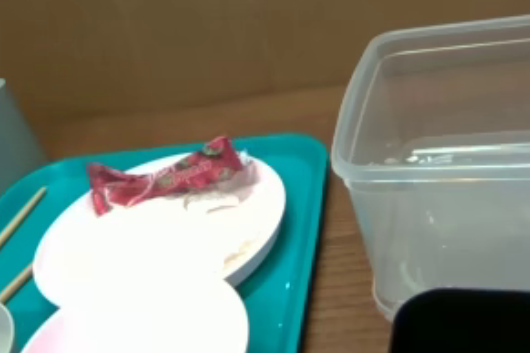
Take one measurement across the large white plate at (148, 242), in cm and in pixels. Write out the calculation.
True size ≈ 17.9 cm
Opposite edges: (34, 265), (282, 214)
Size in pixels = √((282 − 34)² + (265 − 214)²) = 253 px
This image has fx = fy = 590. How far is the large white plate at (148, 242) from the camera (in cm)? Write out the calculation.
Depth = focal length × true size ÷ size in pixels = 590 × 17.9 ÷ 253 = 41.7 cm
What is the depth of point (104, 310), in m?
0.330
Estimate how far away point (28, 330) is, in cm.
38.6
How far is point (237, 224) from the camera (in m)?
0.430
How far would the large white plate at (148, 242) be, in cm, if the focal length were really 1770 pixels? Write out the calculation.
Depth = focal length × true size ÷ size in pixels = 1770 × 17.9 ÷ 253 = 125.2 cm
